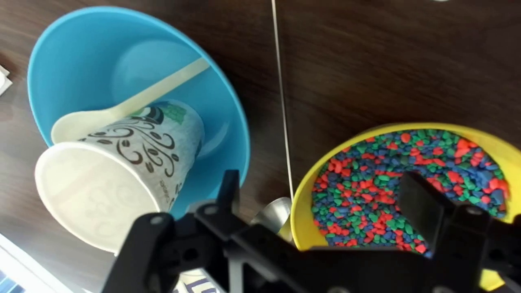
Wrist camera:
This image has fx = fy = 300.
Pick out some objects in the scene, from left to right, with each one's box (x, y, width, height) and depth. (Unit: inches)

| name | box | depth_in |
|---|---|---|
| blue bowl | [28, 7, 222, 211] | 9.8 |
| patterned paper cup | [35, 101, 169, 151] | 7.9 |
| white plastic spoon | [51, 58, 159, 86] | 9.6 |
| yellow bowl | [290, 122, 231, 169] | 10.2 |
| colorful gravel | [311, 129, 197, 126] | 9.5 |

